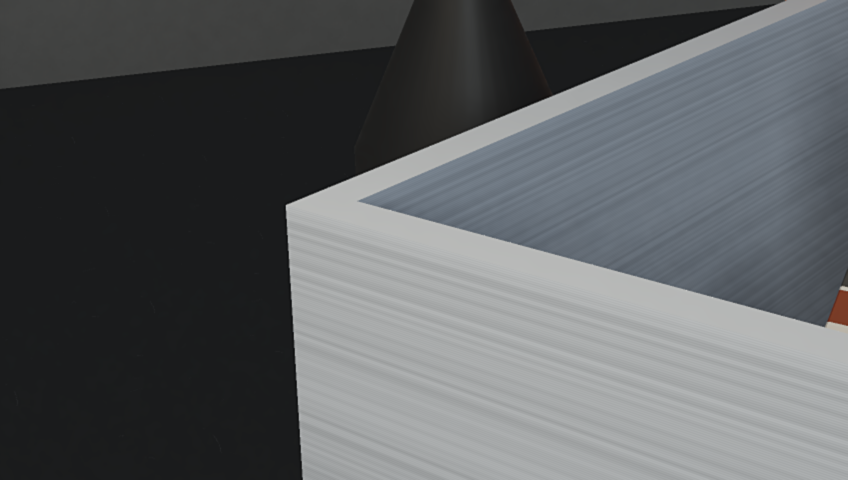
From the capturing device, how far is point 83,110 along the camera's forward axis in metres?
3.570

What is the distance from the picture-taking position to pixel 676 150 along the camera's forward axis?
489 millimetres

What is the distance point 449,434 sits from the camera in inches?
13.84

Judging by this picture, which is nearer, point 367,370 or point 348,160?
point 367,370

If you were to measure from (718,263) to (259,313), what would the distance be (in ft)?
6.420

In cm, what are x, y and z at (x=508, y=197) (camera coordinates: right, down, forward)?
(2.4, -1.2, 41.7)

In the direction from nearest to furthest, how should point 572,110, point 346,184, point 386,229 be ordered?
point 386,229 < point 346,184 < point 572,110

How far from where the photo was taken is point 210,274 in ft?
8.556

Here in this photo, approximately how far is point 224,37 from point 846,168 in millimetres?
3420

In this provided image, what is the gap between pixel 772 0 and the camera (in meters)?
4.437

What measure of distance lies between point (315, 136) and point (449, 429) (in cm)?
300.8

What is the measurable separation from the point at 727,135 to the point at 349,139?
281.3cm

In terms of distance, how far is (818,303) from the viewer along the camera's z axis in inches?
24.24

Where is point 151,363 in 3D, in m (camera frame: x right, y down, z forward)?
(-0.422, 0.191, 2.286)

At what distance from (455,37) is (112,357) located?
6.276ft

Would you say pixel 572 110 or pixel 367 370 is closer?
pixel 367 370

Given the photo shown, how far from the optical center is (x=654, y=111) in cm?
47.2

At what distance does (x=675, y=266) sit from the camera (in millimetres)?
507

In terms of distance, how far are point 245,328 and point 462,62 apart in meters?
1.952

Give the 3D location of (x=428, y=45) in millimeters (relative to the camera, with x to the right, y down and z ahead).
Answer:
(1, -63, 481)

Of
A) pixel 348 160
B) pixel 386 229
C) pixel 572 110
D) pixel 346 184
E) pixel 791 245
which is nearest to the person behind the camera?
pixel 386 229

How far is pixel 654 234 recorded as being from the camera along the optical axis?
490mm

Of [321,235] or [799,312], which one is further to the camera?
[799,312]
